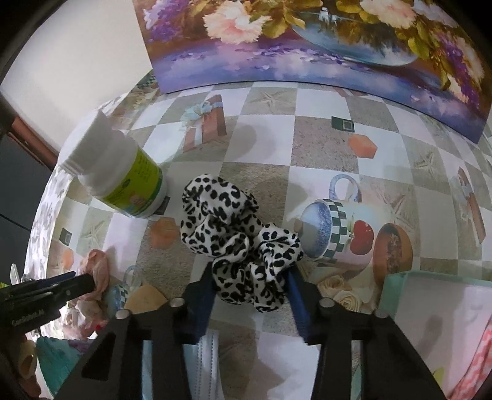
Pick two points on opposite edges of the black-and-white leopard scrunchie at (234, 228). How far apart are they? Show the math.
True span ≈ 8.8 cm
Opposite edges: (181, 197), (285, 291)
Apparent span = sqrt((285 - 181)^2 + (291 - 197)^2) = 140 px
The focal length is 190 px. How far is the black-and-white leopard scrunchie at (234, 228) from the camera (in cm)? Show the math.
Distance from the camera = focal length * true span / apparent span = 190 * 8.8 / 140 = 11.9 cm
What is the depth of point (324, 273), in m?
0.122
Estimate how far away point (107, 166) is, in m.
0.101
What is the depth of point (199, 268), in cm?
14.0
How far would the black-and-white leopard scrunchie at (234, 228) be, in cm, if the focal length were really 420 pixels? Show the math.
Distance from the camera = focal length * true span / apparent span = 420 * 8.8 / 140 = 26.4 cm
